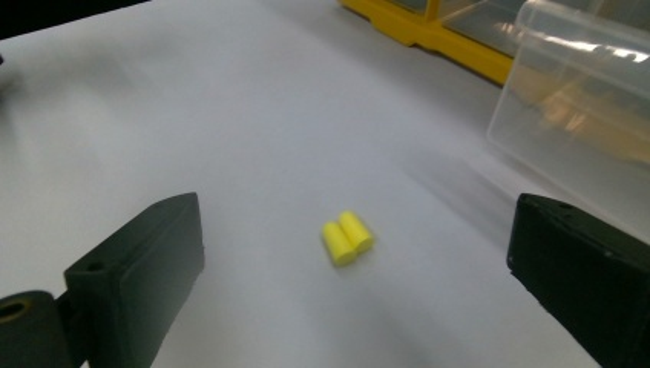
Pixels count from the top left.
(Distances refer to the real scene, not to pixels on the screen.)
Input: How distant is the point at x=206, y=290 from the point at x=350, y=71? Reply in plain English.
Output: The vector from the point at x=350, y=71 to the point at x=206, y=290 has a length of 214 mm.
Input: How much deeper does the point at x=63, y=36 sit in the image than the point at x=442, y=23? Reply in plain English.
Output: Behind the point at x=442, y=23, at a greater camera distance, sits the point at x=63, y=36, by 88 mm.
Input: How far would I have to move to get from the point at x=63, y=36 to the point at x=442, y=23 in a straight line? Reply in plain English.
Output: The segment joining the point at x=63, y=36 and the point at x=442, y=23 has a length of 405 mm.
Input: Less than 200 mm from the camera: is that where the point at x=195, y=330 is? (yes/no)
Output: Yes
Input: How far away from the viewer does the point at x=350, y=71 sit? Reply in plain English.
Output: Looking through the camera, the point at x=350, y=71 is about 294 mm away.
